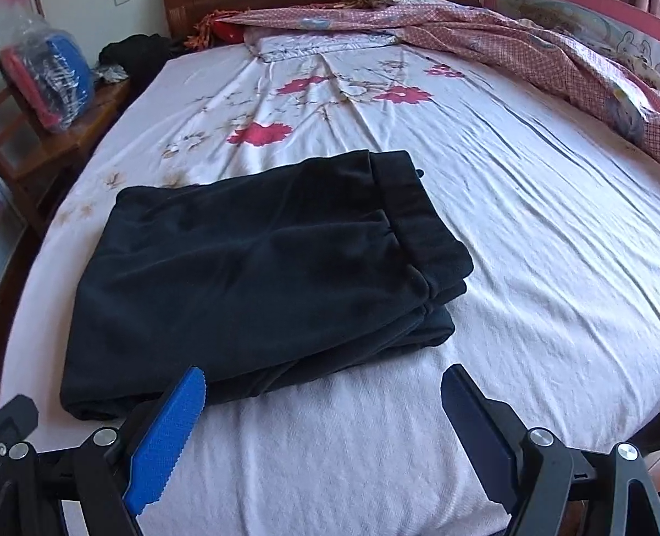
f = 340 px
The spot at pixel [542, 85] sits 0.61 m from the camera.
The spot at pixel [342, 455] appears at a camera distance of 0.20 m.
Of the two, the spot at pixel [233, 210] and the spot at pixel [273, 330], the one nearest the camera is the spot at pixel [273, 330].
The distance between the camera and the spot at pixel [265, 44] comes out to 0.95 m.
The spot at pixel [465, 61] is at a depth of 0.76 m.
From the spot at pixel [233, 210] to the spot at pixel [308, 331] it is 0.15 m.
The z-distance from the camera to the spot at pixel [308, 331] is 0.20 m.
